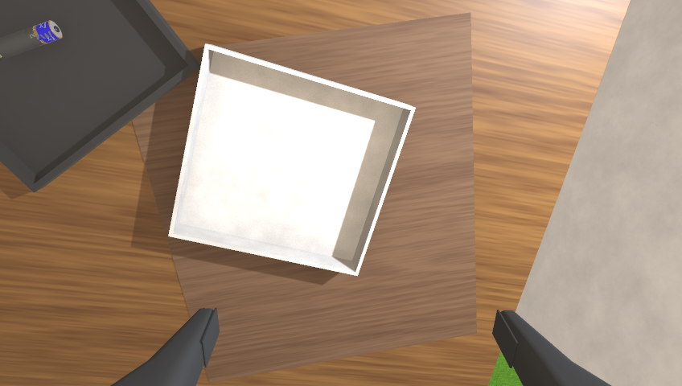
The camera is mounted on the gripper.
[request] Which is further into the scene, point (477, 380) or point (577, 129)?
[reply] point (477, 380)
[request] Which is further into the scene, the tray @ (285, 162) or point (503, 279)?
[reply] point (503, 279)
[request] Which is further into the scene, point (384, 303) or point (667, 47)?
[reply] point (667, 47)
[request] Which is further into the scene, point (174, 297) or point (390, 32)?
[reply] point (174, 297)
